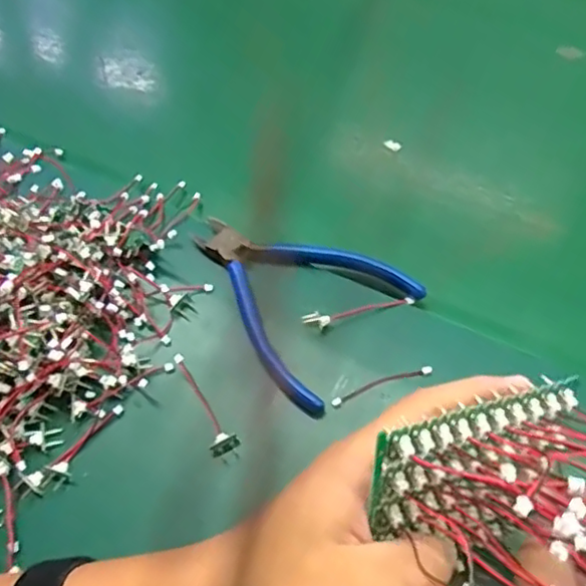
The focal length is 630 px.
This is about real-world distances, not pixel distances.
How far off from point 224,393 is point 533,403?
18.1 cm

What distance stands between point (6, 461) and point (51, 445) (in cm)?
2.3

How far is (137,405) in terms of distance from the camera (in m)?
0.36

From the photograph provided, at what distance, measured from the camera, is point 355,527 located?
0.734 ft

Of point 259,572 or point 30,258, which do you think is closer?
point 259,572

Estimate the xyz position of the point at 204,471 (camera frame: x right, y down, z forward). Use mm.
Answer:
(-47, 95, 332)

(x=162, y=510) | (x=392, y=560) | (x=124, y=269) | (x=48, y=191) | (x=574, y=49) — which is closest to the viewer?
(x=392, y=560)

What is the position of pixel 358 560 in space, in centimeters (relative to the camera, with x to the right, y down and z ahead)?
(2.3, 9.3, 21.3)

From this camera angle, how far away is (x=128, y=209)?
41.4 centimetres

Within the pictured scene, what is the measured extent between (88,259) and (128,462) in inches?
4.81

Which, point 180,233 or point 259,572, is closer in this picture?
point 259,572

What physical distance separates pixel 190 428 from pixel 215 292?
8.6 cm

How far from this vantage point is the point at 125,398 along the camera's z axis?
13.95 inches

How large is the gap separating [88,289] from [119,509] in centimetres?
12.5

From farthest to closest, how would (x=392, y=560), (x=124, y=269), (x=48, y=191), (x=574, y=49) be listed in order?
1. (x=574, y=49)
2. (x=48, y=191)
3. (x=124, y=269)
4. (x=392, y=560)

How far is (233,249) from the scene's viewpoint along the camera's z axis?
394mm

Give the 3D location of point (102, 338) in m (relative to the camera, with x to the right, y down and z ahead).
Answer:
(-0.114, 0.028, 0.381)

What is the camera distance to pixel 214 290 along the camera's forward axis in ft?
1.27

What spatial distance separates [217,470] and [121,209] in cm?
18.1

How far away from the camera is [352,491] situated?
0.737 ft

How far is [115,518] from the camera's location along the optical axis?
1.059ft

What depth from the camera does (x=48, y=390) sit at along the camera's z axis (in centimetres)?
34.8

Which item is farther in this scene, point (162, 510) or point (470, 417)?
point (162, 510)
